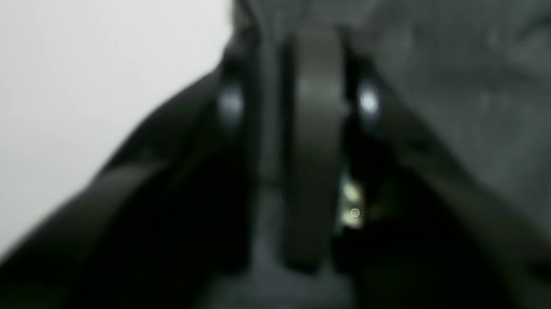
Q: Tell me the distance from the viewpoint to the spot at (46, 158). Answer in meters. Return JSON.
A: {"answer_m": 0.132}
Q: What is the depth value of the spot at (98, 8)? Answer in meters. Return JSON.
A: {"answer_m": 0.129}
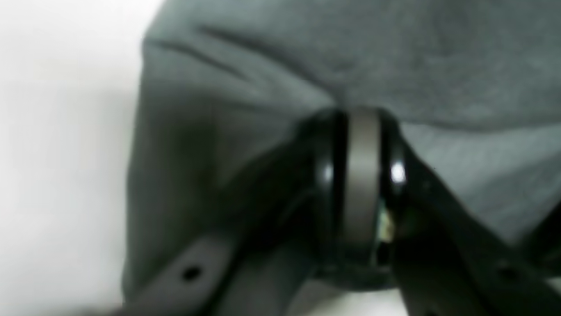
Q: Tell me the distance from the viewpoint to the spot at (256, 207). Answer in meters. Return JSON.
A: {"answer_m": 0.081}
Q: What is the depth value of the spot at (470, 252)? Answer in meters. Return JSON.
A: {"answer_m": 0.063}
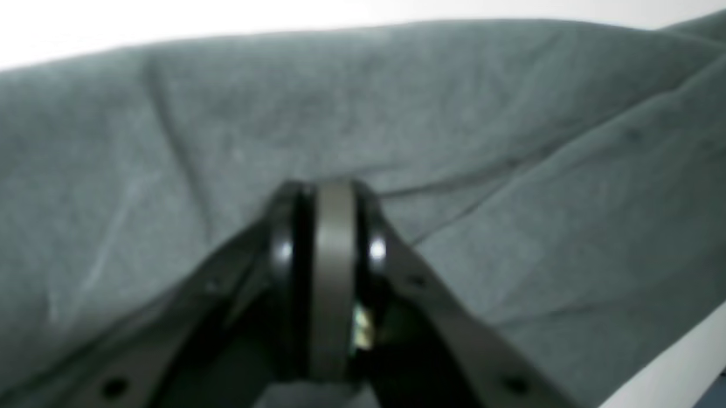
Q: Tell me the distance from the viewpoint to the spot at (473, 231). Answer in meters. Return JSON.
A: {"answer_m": 0.169}
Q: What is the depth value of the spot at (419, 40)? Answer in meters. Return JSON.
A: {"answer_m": 0.139}
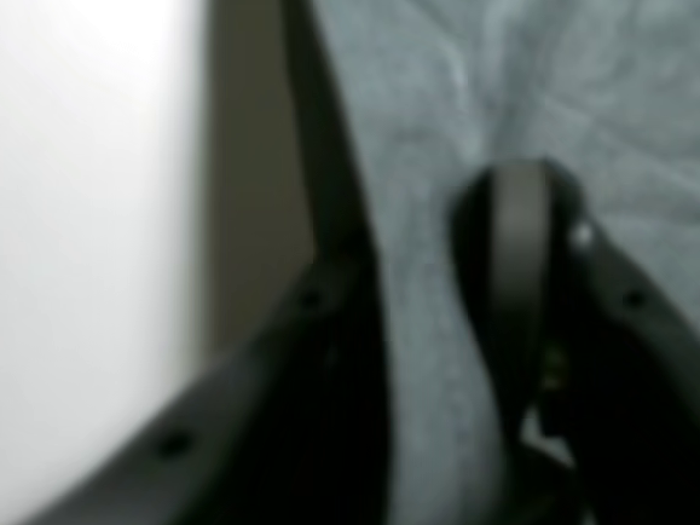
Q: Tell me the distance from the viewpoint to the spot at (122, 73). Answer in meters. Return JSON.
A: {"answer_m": 0.099}
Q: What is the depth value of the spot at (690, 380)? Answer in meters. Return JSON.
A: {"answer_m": 0.067}
